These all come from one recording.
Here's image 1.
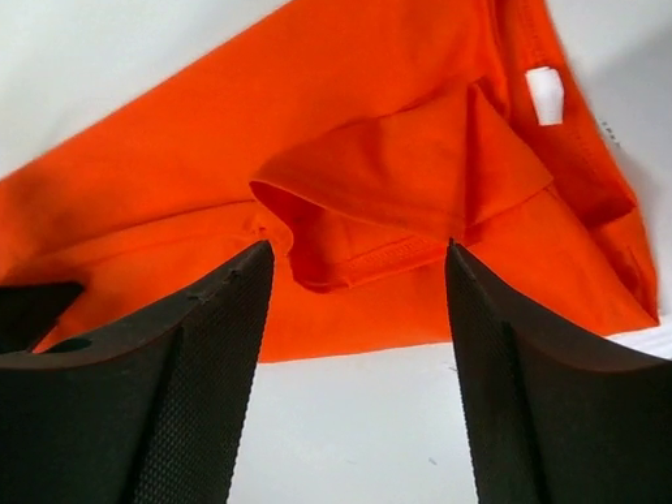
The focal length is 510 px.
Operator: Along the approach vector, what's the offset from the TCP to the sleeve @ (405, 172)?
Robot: roughly 9.0 centimetres
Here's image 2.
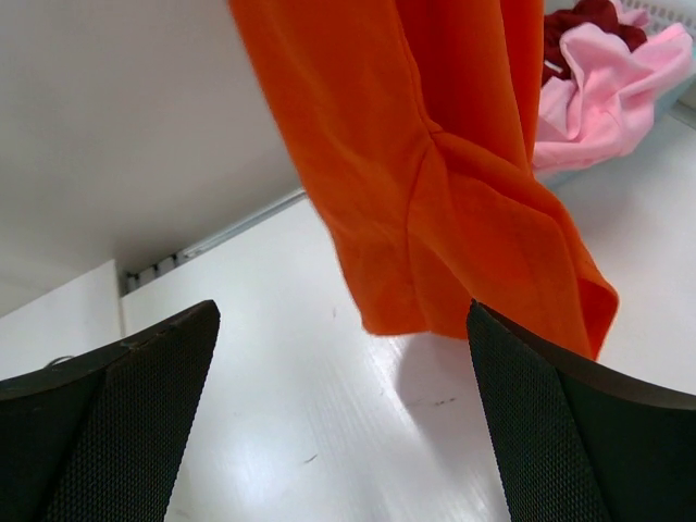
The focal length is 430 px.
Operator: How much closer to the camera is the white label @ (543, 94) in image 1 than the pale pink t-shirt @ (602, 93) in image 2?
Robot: 11.5 centimetres
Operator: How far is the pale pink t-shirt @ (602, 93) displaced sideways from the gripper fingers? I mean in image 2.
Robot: right: 20.7 centimetres
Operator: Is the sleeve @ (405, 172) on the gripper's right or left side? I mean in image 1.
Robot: right
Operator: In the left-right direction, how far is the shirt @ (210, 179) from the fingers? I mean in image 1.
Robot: left: 11.1 centimetres
